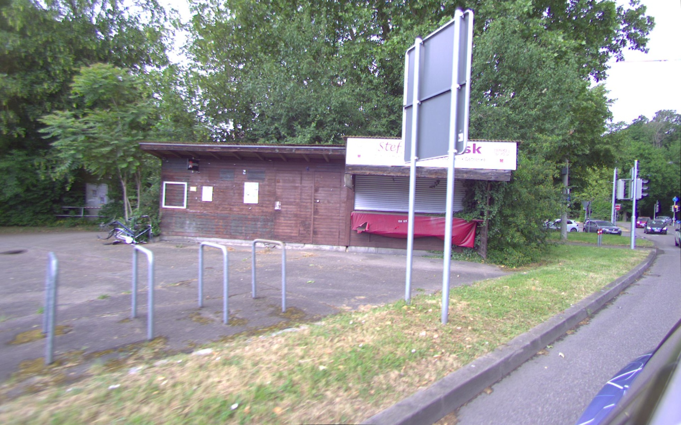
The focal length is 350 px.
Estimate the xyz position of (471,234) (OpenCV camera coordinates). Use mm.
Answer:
(3546, 664, 9224)

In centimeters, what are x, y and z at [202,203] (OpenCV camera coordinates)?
(-402, -16, 1059)

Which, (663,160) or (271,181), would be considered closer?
(271,181)

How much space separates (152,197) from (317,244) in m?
5.55

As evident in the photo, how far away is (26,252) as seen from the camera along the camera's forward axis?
9.40 metres

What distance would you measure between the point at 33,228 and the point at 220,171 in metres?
11.4

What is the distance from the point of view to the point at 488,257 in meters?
9.30

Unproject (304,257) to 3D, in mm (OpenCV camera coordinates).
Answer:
(-779, 1170, 8737)

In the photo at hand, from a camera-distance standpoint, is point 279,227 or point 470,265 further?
point 279,227

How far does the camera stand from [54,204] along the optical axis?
1686 centimetres

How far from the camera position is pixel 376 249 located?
32.5ft

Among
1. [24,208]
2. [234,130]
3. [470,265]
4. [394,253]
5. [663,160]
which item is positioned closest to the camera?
[470,265]

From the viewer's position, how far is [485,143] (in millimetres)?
7930

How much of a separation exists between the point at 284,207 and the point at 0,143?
14486mm

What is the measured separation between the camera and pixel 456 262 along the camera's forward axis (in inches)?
347

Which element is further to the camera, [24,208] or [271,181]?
[24,208]

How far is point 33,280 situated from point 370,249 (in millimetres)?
7235

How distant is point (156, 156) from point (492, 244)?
10170 mm

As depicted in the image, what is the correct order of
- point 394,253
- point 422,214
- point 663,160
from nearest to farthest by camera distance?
point 422,214 < point 394,253 < point 663,160

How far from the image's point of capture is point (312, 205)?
1014 centimetres

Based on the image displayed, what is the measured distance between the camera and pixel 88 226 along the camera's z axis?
57.3 feet

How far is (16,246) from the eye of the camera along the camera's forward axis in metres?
10.4

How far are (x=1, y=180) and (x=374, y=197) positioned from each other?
55.0 feet
